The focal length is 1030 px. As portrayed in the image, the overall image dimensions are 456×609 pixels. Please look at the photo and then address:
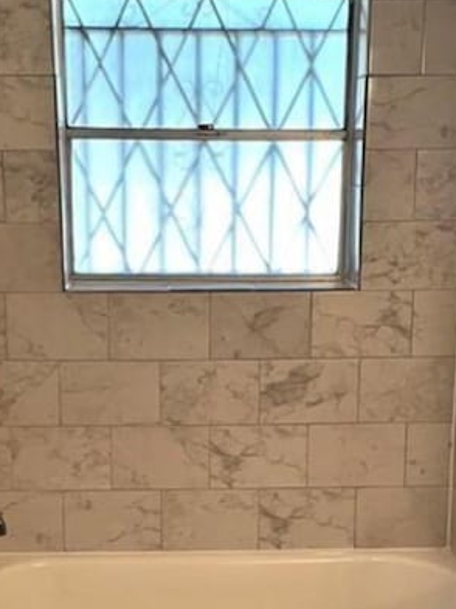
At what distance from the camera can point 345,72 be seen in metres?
3.16

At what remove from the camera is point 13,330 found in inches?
119

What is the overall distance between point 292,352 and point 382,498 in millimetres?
543

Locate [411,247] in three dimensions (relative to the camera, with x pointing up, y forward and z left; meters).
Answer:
(0.16, 3.08, -0.54)

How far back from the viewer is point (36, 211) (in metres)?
2.99

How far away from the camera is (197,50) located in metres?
3.11

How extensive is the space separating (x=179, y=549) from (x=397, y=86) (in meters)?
1.51

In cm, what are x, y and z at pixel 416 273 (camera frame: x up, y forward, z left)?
(9, 309, -55)

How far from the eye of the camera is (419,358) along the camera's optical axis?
10.3ft

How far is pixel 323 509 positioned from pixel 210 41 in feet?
4.73

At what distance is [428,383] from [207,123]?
3.36 feet

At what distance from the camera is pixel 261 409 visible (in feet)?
10.2

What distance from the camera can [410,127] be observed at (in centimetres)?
304

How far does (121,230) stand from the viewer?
3.14m

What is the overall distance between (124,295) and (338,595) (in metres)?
1.13

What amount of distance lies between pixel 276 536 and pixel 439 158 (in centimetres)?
123

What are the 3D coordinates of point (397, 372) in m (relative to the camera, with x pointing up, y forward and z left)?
(-0.21, 3.13, -0.51)

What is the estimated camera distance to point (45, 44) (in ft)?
9.62
